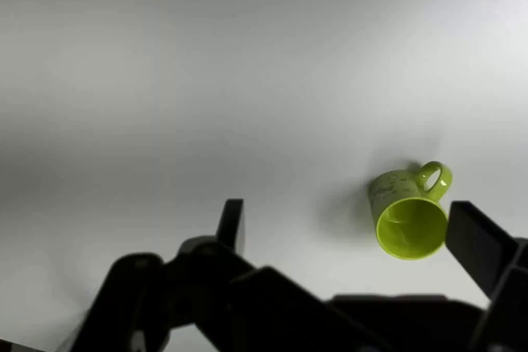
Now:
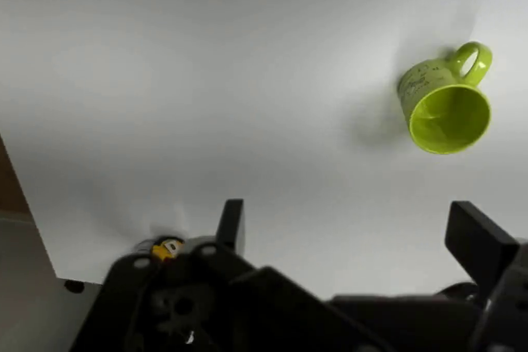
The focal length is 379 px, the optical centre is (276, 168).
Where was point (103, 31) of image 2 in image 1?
[105, 96]
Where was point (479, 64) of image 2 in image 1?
[441, 182]
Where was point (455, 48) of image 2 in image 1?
[421, 164]
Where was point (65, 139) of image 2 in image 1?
[40, 189]
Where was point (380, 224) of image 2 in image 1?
hidden
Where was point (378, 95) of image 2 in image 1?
[351, 194]
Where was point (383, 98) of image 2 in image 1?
[355, 197]
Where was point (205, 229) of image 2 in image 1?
hidden
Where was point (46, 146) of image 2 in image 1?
[17, 192]
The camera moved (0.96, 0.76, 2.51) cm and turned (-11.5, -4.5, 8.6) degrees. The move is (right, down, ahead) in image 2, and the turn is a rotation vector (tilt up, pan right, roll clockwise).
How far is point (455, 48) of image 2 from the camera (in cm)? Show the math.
In image 1: (421, 164)
Lens distortion: small
Without the rotation = (421, 164) rotated by (11.5, 4.5, -8.6) degrees = (453, 60)
Shift in y = 60 − 48 = 12 px
Pixels from centre = 60 − 168 = -108 px
Depth = (focal length × move down − pixels from centre × move ahead) ÷ shift = (379 × 0.76 − (-108) × 2.51) ÷ 12 = (288.04 − (-271.08)) ÷ 12 = 559.12 ÷ 12 = 46.6 cm
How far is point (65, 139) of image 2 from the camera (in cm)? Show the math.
In image 1: (40, 189)
Lens distortion: small
Without the rotation = (40, 189) rotated by (11.5, 4.5, -8.6) degrees = (79, 145)
Shift in x = 79 − 65 = 14 px
Pixels from centre = 79 − 276 = -197 px
Depth = (focal length × move right − pixels from centre × move ahead) ÷ shift = (379 × 0.96 − (-197) × 2.51) ÷ 14 = (363.84 − (-494.47)) ÷ 14 = 858.31 ÷ 14 = 61.3 cm
